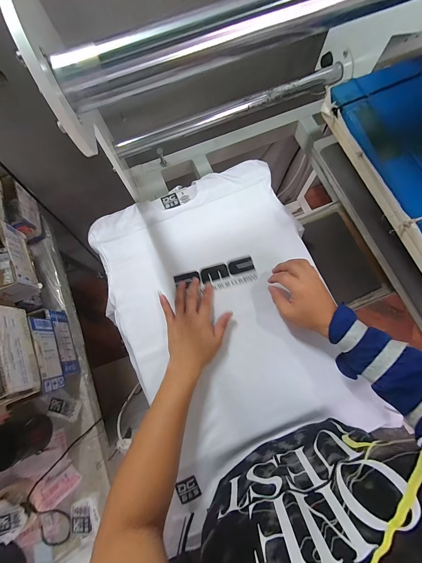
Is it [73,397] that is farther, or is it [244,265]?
[73,397]

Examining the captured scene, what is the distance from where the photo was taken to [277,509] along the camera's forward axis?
0.245m

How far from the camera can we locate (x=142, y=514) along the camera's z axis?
0.999 feet

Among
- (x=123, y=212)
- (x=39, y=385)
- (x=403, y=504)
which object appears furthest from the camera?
(x=123, y=212)

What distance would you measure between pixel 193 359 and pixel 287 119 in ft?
2.553

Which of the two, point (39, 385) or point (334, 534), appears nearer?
point (334, 534)

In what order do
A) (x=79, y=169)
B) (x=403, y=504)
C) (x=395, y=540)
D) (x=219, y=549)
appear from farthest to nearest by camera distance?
1. (x=79, y=169)
2. (x=219, y=549)
3. (x=403, y=504)
4. (x=395, y=540)

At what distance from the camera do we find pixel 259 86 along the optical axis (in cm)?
70.6

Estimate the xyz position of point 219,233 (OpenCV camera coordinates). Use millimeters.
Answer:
(20, -105, 542)

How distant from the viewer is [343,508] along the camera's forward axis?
0.225 metres

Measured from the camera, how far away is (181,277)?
0.519m

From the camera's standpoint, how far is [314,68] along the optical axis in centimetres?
64.9

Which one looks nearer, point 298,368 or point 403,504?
point 403,504

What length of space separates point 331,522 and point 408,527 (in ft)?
0.204

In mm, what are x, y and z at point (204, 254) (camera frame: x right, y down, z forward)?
(-13, -58, 531)

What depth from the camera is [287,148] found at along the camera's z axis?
3.557ft

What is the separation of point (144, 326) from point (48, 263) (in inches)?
15.71

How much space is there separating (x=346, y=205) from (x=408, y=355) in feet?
1.227

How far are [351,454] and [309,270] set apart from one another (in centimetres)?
27.4

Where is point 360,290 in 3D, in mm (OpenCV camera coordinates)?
(435, 27, 713)

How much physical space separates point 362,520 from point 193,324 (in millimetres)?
312

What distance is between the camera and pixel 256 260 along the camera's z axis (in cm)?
52.1

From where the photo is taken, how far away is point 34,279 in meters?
0.563
